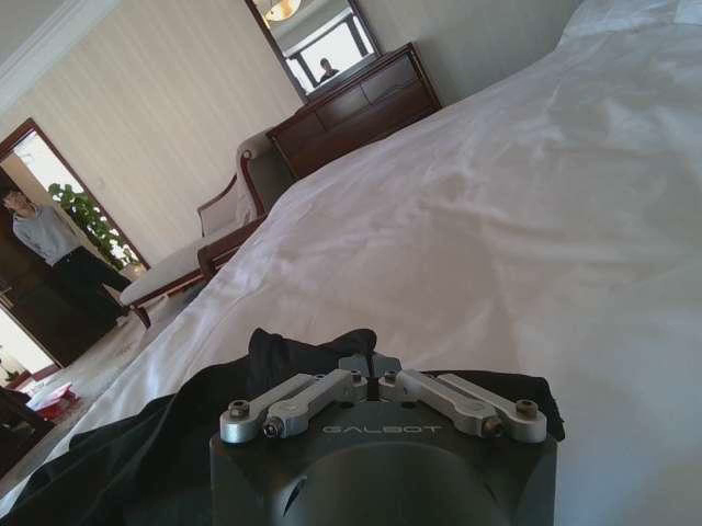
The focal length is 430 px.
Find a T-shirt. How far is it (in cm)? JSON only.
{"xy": [45, 232], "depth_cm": 420.1}
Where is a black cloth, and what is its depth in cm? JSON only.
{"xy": [81, 274], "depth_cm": 439.0}
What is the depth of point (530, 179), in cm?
52.9
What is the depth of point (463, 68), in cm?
308.1
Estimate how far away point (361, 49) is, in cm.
311.3
